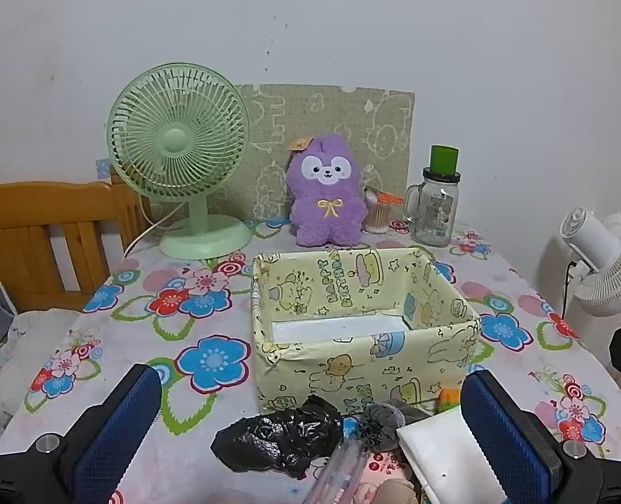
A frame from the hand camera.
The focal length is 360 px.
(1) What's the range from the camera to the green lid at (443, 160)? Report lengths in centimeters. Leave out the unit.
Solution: 60.2
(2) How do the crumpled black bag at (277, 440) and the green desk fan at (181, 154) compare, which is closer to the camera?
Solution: crumpled black bag
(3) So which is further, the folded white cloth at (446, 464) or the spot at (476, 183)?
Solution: spot at (476, 183)
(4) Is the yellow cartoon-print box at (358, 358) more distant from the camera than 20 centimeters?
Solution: yep
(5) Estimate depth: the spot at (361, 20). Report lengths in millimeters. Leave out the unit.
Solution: 606
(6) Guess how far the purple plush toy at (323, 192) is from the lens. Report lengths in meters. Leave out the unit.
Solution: 0.632
